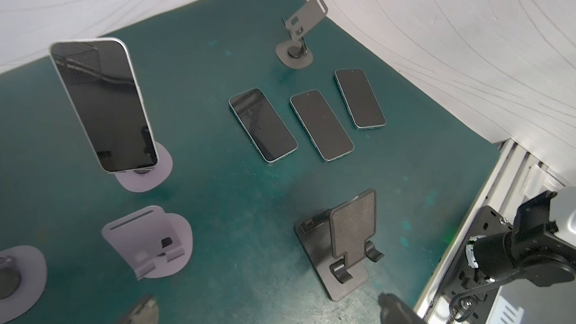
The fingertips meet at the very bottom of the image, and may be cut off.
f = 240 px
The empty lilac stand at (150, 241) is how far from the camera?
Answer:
It's 25.8 cm away.
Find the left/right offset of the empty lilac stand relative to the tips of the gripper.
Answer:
Something like 12.8 cm to the left.
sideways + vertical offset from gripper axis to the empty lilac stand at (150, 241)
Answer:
The gripper should go 12.8 cm to the left and 8.8 cm down.
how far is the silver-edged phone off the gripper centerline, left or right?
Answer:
About 18.6 cm to the left, I think.
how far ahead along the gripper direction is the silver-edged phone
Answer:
The silver-edged phone is 20.9 cm ahead.
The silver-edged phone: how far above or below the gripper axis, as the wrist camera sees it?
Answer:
The silver-edged phone is 3.5 cm up.
